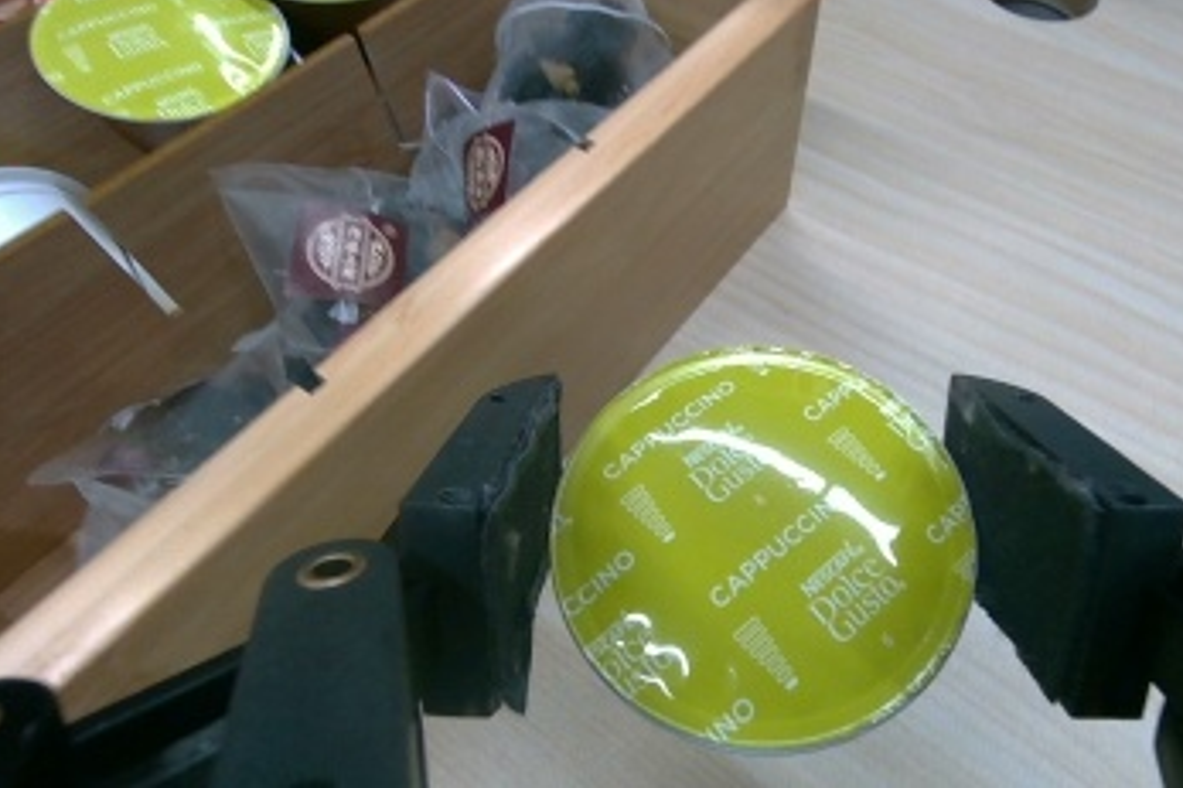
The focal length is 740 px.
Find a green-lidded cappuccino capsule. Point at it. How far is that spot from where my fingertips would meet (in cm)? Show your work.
Where the fingertips would meet: pixel (746, 421), depth ≈ 11.2 cm
Green-lidded cappuccino capsule: pixel (765, 527), depth ≈ 7.9 cm
Ahead = object depth − fingertip depth = 7.9 − 11.2 = -3.3 cm
Right of the fingertips ≈ -0.1 cm
Down from the fingertips ≈ 0.9 cm
Total distance = √(ahead² + right² + down²) = √((-3.3)² + (-0.1)² + 0.9²) = 3.4 cm
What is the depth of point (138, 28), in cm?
17.5
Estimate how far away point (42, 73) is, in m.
0.166
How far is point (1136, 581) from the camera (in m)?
0.068
